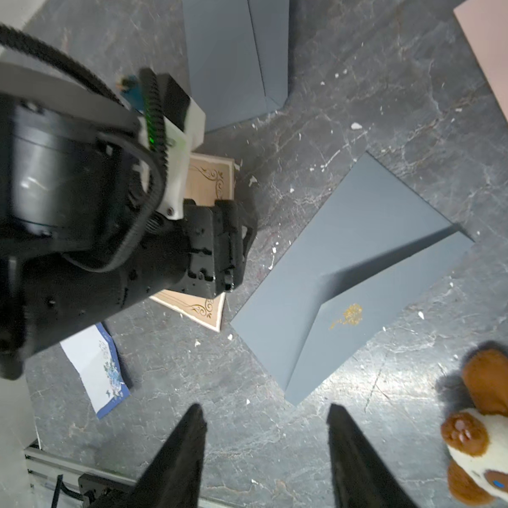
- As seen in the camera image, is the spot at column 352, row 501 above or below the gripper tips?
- below
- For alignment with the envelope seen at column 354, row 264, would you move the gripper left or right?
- right
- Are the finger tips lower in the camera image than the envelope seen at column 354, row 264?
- yes
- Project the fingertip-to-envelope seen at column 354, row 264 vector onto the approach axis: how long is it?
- ~6.6 inches
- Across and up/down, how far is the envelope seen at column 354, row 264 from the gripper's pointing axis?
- 2.9 inches to the right, 1.4 inches down
